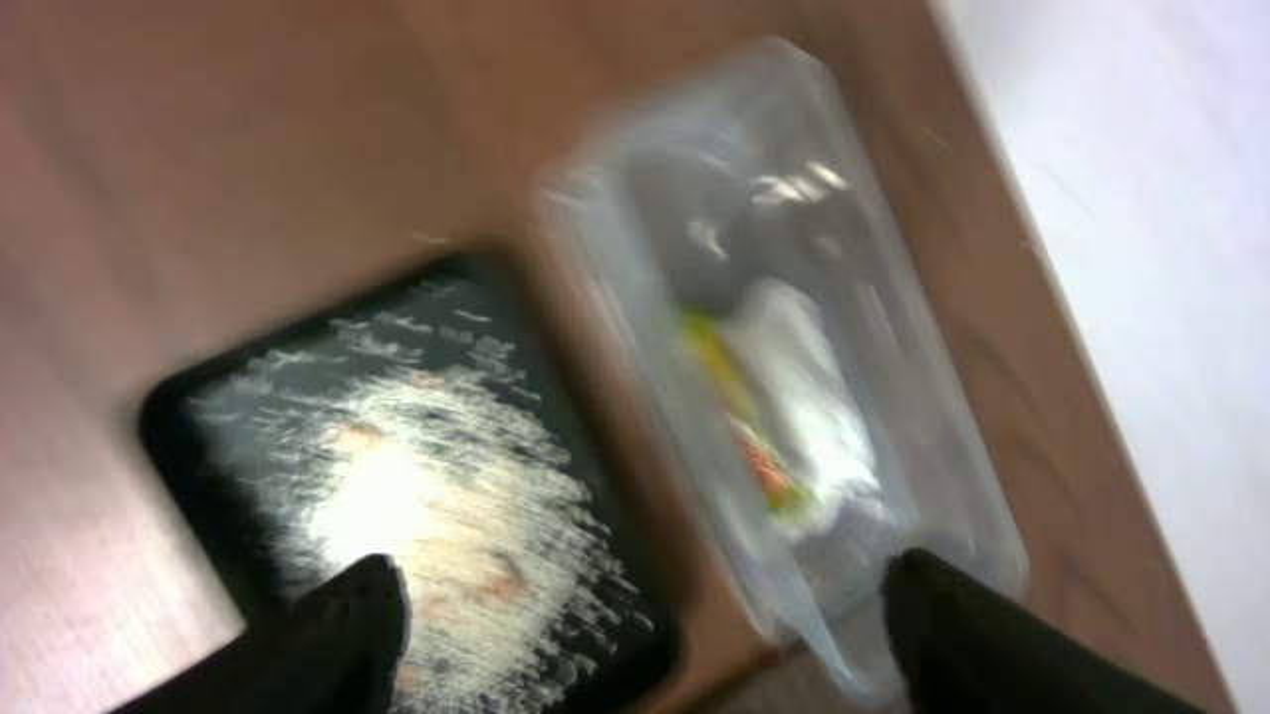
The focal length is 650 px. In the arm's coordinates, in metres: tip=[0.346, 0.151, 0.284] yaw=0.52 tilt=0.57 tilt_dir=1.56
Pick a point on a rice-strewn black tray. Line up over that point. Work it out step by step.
Rice-strewn black tray: pixel (372, 435)
Spot straight below the gripper: (480, 427)
Gap right in the picture: about -0.060 m
Gap up in the picture: about -0.004 m
Picture right, in the arm's axes = (cos(yaw), sin(yaw)) = (cos(0.52), sin(0.52)) = (0.868, 0.497)
Picture up, in the arm's axes = (-sin(yaw), cos(yaw)) = (-0.497, 0.868)
Move = gap right * picture right + gap up * picture up = -0.060 * (0.868, 0.497) + (-0.004) * (-0.497, 0.868) = (-0.050, -0.033) m
Target = tip + move = (0.346, 0.151) + (-0.050, -0.033) = (0.296, 0.118) m
Distance to move = sqrt((-0.050)^2 + (-0.033)^2) = 0.060 m
Lined up to begin with (within 0.02 m)? 0.060 >= 0.02, so no
